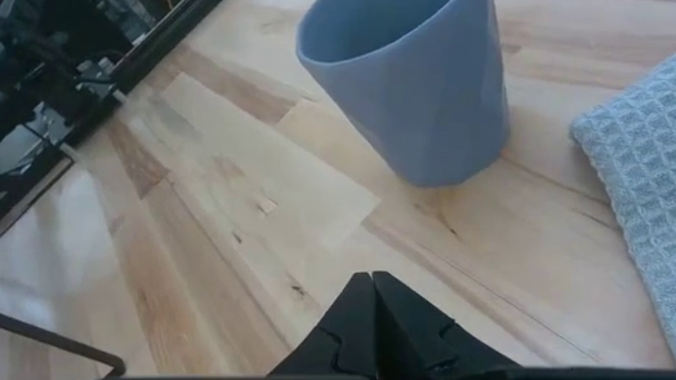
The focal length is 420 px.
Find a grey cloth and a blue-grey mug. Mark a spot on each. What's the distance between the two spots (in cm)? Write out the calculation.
Grey cloth: at (656, 137), depth ~ 16.2 cm
Blue-grey mug: at (386, 25), depth ~ 23.0 cm
Gap in the image plane ~ 12.1 cm
Depth gap = 23.0 - 16.2 = 6.8 cm
Total distance = sqrt(gap in the image plane**2 + depth gap**2) = sqrt(12.1**2 + 6.8**2) = 13.9 cm
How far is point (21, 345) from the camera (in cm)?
37.3
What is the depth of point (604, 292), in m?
0.16
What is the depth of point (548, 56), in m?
0.24
